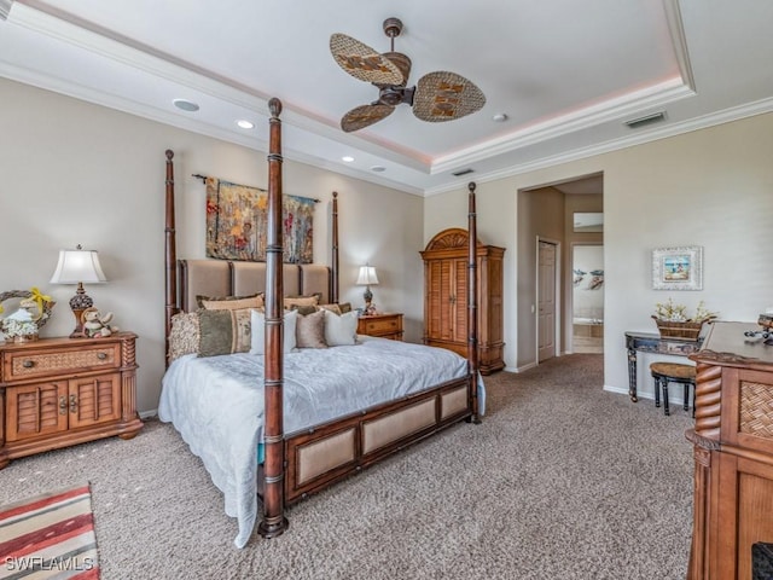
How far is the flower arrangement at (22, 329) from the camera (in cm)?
272.5
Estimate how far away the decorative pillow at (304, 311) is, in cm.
382.8
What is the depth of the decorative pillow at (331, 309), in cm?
421.3
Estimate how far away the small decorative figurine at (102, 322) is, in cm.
302.5
